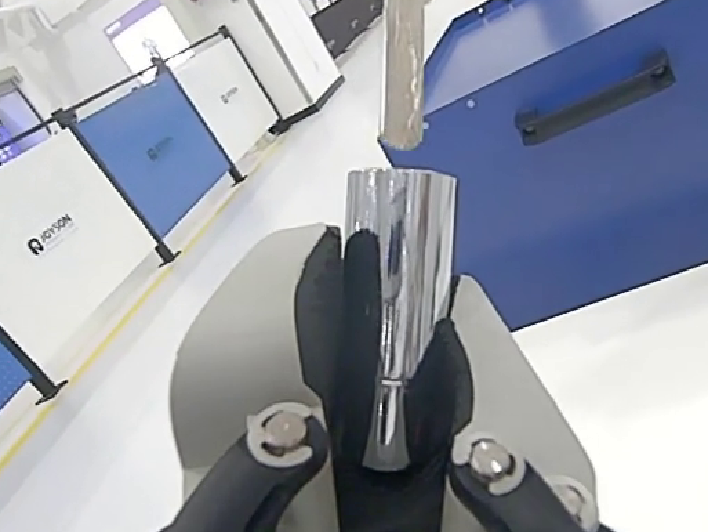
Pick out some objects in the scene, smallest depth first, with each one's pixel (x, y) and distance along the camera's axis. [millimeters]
blue barrier panel: [155, 145]; 4843 mm
white barrier panel: [214, 76]; 5903 mm

